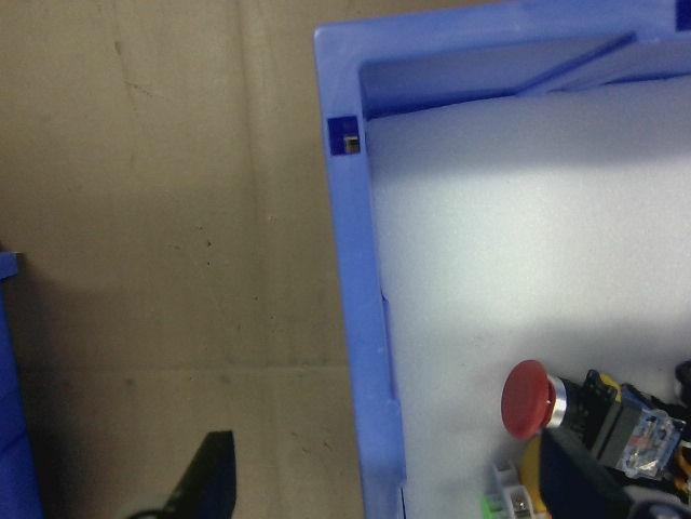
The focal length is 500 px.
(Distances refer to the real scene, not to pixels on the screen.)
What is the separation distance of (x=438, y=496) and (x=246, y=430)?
118 millimetres

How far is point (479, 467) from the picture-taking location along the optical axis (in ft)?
0.914

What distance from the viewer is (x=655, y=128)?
0.241 meters

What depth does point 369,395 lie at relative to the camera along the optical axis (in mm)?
156

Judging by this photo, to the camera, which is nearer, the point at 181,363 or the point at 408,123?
the point at 408,123

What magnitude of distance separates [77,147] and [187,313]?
10.9 cm

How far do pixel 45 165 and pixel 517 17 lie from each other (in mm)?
255

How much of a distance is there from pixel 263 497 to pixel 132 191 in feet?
0.655

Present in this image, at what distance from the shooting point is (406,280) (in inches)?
10.13

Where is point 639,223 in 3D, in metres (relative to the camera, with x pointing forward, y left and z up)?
(0.247, -0.144, 0.018)

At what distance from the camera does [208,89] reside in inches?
10.39

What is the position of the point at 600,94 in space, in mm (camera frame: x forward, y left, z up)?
(240, -121, 79)

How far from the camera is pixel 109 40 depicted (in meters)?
0.261

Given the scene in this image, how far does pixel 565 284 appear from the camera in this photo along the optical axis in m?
0.255

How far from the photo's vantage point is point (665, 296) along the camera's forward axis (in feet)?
0.830

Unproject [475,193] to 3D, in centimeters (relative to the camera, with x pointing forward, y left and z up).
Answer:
(24.9, -6.3, 3.3)

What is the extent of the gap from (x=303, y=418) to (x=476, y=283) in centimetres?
13.1

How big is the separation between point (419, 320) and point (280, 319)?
80 millimetres

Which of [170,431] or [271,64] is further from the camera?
[170,431]

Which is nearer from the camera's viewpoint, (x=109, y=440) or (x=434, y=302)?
(x=434, y=302)

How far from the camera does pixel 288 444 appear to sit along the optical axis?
302 millimetres
